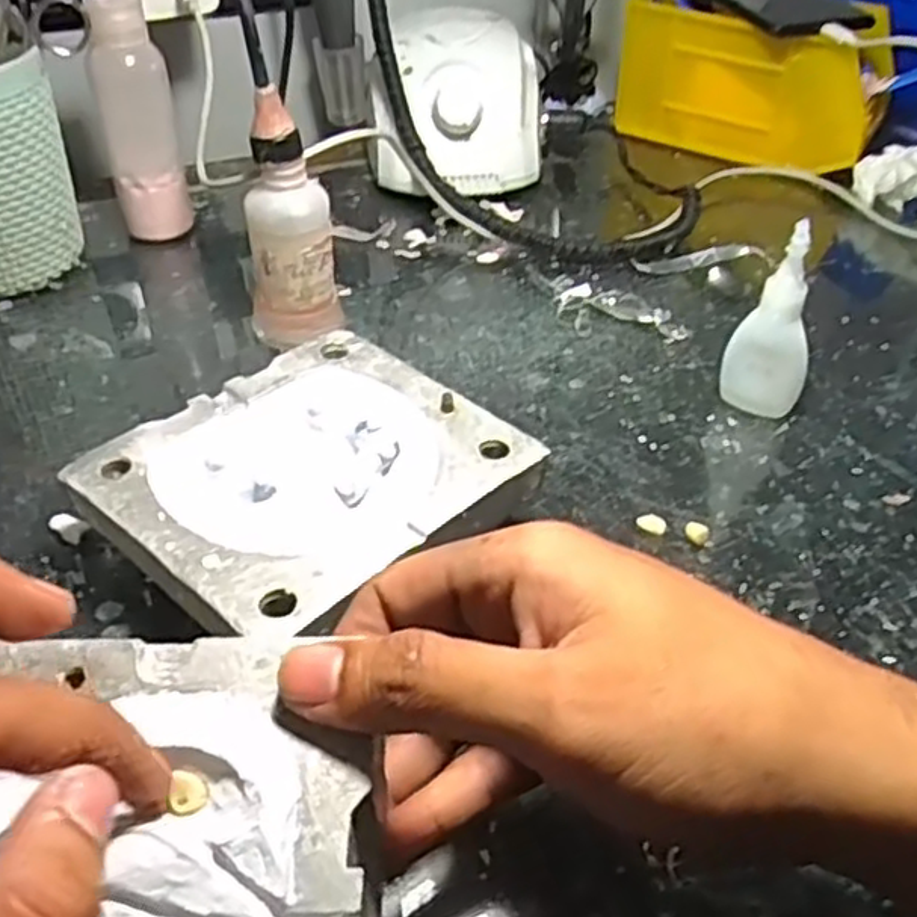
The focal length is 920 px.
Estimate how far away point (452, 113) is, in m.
0.539
